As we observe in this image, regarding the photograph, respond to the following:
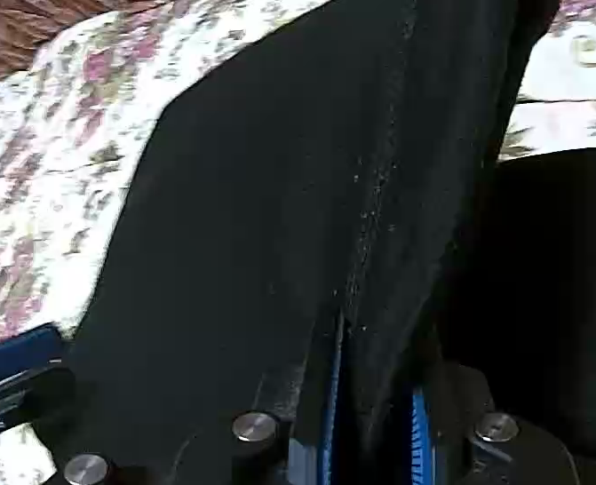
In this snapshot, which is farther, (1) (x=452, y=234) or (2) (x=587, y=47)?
(2) (x=587, y=47)

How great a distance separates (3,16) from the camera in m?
0.811

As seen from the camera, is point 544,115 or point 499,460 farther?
point 544,115

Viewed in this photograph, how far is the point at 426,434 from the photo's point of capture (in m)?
0.078

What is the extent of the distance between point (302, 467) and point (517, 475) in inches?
1.20

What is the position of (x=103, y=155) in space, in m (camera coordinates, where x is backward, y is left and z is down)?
(-0.535, 0.203, -0.085)

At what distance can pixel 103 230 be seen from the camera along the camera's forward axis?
45.2 centimetres

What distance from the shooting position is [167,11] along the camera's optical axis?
657 millimetres

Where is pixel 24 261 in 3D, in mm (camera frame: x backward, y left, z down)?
(-537, 296, 28)

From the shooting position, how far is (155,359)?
8.20 inches

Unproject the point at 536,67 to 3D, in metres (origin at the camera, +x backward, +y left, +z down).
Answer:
(-0.284, -0.138, -0.100)

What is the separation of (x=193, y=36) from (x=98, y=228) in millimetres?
239

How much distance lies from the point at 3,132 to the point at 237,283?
2.809 feet

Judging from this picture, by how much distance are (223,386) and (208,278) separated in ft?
0.149

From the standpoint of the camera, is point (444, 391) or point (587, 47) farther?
point (587, 47)

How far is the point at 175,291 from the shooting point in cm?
21.9

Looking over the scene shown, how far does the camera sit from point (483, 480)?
0.225ft

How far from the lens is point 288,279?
0.169 meters

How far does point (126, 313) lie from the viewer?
0.796 ft

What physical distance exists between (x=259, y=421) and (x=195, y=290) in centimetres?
12.6

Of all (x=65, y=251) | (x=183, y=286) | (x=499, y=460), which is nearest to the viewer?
(x=499, y=460)

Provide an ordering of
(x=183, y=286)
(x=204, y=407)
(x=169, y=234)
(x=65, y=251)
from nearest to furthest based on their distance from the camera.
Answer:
(x=204, y=407) < (x=183, y=286) < (x=169, y=234) < (x=65, y=251)

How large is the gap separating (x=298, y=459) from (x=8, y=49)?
1092 mm
